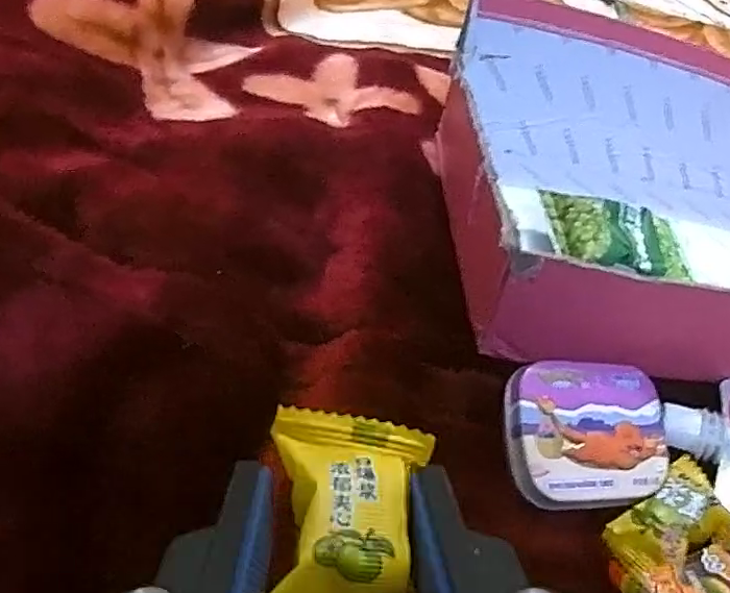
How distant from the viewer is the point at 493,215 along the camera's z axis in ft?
0.704

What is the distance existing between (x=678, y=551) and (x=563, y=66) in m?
0.247

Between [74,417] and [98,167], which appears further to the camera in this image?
[98,167]

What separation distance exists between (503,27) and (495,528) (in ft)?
0.789

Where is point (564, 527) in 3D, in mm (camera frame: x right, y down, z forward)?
(63, 72, 184)

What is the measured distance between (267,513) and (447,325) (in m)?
0.138

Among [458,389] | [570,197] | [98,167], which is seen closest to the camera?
[458,389]

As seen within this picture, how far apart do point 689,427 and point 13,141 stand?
27.7 cm

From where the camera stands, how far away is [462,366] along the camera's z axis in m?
0.222

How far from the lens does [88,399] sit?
17.4cm

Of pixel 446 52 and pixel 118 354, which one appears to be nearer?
pixel 118 354

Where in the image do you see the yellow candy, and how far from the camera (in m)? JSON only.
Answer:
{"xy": [347, 533], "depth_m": 0.105}

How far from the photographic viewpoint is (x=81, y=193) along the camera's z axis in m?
0.219

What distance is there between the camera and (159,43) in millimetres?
341

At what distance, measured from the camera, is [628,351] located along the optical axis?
220 mm

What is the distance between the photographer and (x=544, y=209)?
27.2 cm

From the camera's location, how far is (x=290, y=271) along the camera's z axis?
24.0 centimetres

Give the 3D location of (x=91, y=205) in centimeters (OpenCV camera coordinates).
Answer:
(-9.9, -3.4, 21.6)
